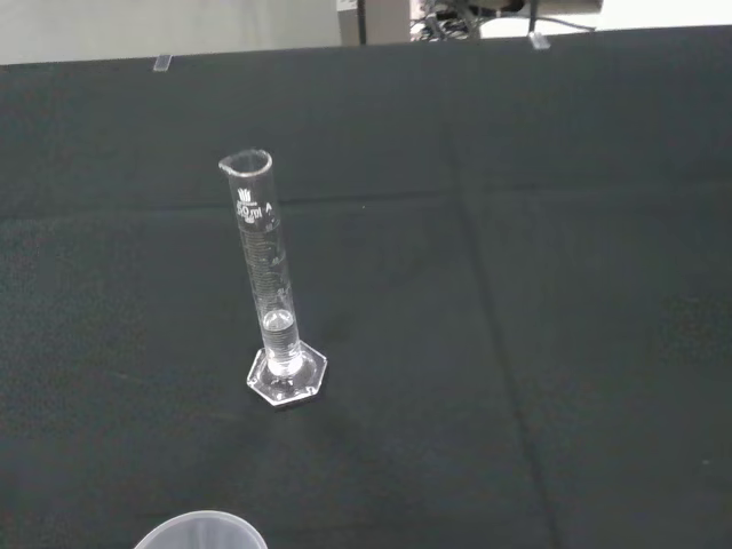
### Relative to the graduated cylinder seen at <271, 301>, how far back does the point at <9, 101> sit (m)?
0.389 meters more distance.

### Relative to the point at <329, 391>, how far back does the point at <280, 22> sit (m)?
1.308 meters more distance.

### Relative to the point at <708, 495>, how far back does the point at <192, 231> sit (m)?
0.212 meters more distance.

### How far away does the point at <212, 95> sit from the point where this was shot (m)?
The point at <212, 95> sits about 0.857 meters away.

### Would you say the point at <463, 223> lies more than 0.3 meters from where the camera is?
yes

